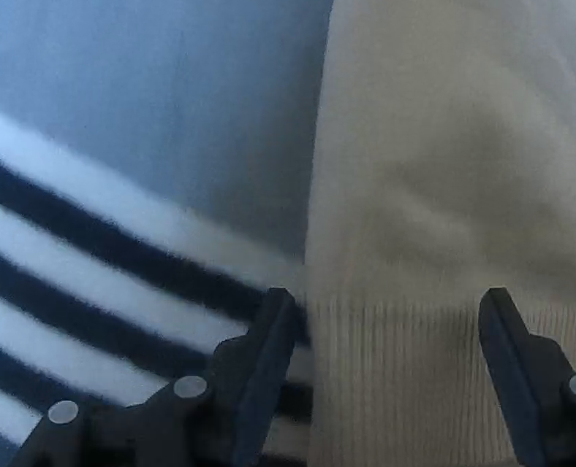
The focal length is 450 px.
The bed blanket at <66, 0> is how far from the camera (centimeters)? 13cm.
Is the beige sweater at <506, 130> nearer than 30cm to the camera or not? Yes.
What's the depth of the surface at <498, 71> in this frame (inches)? 5in.
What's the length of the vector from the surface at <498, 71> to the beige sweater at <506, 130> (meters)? 0.02m.
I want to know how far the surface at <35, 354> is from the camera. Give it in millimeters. 113mm.
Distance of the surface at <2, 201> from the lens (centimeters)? 12cm.
